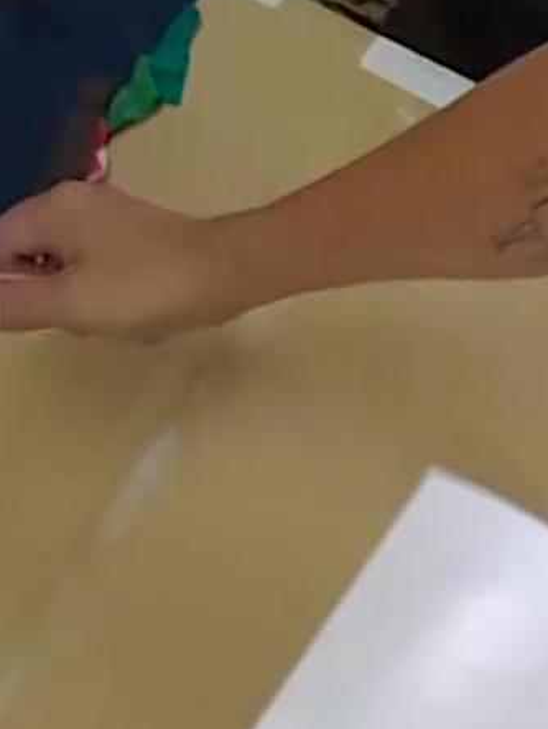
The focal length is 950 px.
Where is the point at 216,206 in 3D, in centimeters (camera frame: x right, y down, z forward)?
(-3.3, -9.4, 60.9)

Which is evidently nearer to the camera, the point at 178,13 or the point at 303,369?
the point at 303,369

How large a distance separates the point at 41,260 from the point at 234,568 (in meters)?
0.19

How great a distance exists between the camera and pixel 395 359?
1.678ft

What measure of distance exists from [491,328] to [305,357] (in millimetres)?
102

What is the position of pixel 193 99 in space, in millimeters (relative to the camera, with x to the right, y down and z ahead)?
(-46, -158, 615)

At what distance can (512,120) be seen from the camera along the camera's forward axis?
1.135ft

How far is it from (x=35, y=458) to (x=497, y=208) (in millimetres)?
306

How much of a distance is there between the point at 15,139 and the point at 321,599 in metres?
0.32

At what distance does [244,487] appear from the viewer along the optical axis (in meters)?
0.53

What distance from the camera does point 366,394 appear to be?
518 millimetres

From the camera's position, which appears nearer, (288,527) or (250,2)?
(288,527)

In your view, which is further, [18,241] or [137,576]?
[137,576]

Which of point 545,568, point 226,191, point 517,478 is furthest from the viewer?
point 226,191

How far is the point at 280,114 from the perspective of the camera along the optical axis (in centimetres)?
61.4

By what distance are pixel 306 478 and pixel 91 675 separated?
160 mm

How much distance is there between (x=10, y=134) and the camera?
596 millimetres

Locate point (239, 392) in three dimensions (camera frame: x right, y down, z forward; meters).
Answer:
(-0.018, 0.017, 0.533)

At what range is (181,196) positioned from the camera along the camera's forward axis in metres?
0.61

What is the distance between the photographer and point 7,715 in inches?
19.75

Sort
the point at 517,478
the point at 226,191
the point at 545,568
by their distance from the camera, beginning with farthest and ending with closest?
the point at 226,191 → the point at 517,478 → the point at 545,568

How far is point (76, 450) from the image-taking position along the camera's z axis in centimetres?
54.3

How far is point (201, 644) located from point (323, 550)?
3.38 inches
